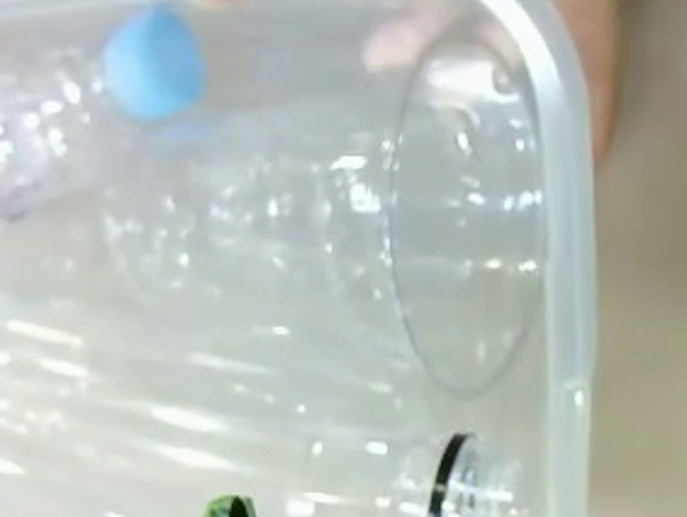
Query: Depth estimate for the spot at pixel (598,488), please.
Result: about 353 mm
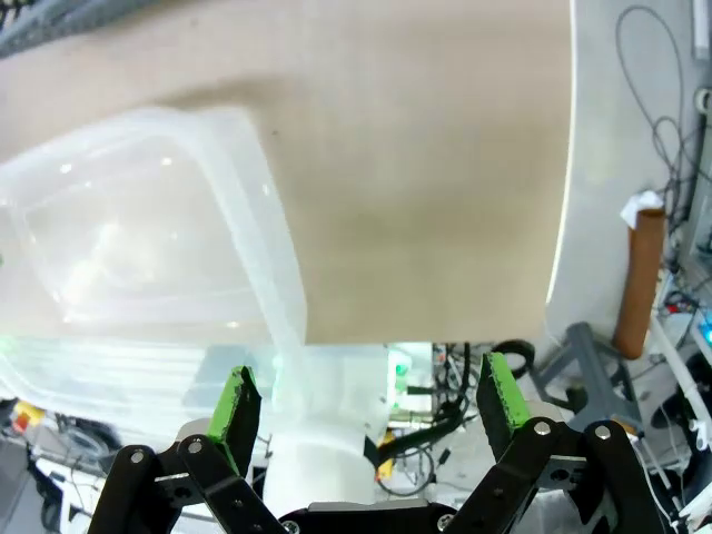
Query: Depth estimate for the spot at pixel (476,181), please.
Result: about 243 mm
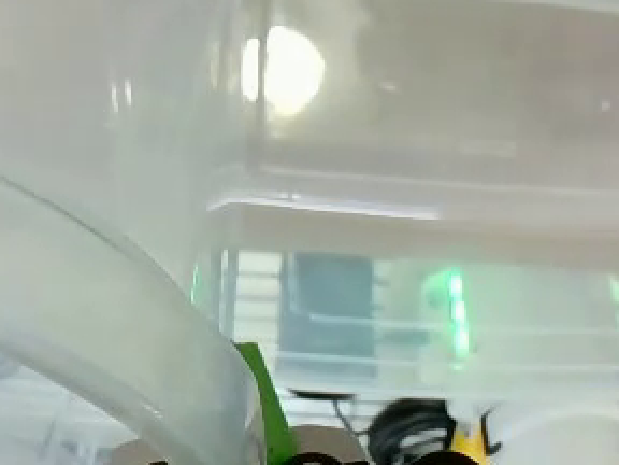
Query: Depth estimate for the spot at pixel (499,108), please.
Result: about 376 mm
